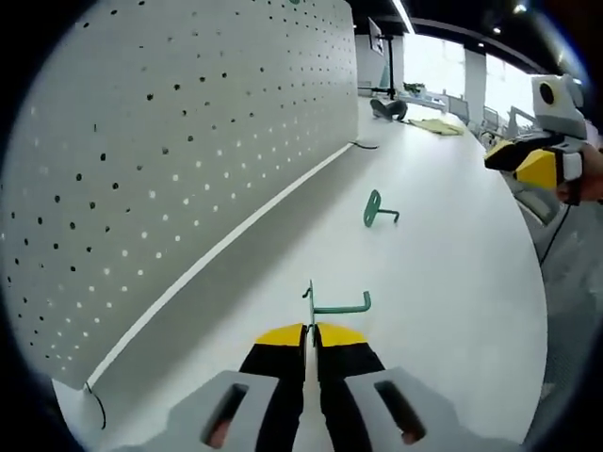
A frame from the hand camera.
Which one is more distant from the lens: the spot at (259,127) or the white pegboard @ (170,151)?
the spot at (259,127)
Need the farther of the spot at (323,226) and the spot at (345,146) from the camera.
the spot at (345,146)
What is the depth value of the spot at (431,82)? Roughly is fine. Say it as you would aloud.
three hundred twenty-three centimetres
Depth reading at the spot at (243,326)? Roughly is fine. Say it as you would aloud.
fifteen centimetres
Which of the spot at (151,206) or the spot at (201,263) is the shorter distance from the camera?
the spot at (151,206)
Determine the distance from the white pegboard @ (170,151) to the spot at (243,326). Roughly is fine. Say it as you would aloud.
sixteen centimetres
